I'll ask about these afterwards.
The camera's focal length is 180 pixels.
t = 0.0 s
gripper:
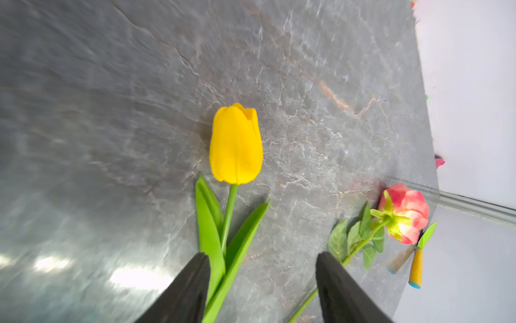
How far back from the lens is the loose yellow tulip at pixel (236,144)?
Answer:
I'd say 10.0 cm.
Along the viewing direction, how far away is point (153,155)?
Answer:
10.5 cm or so.
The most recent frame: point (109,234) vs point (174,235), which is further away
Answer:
That would be point (174,235).
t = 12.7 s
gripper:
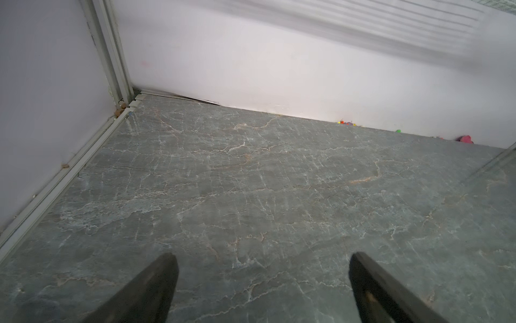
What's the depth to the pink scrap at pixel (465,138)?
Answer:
Estimated at 56.7 cm.
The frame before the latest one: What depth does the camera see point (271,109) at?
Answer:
It's about 14.6 cm away.
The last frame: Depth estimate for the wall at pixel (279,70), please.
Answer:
41.3 cm from the camera.
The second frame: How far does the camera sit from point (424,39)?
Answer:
Close to 39.7 cm.
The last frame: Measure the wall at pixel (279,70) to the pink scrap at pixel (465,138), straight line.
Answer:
They're about 63.4 cm apart.
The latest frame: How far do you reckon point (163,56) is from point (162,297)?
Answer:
Somewhere around 42.4 cm.
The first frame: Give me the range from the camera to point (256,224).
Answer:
About 14.4 cm from the camera.
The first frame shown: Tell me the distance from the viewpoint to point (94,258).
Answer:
Estimated at 9.9 cm.
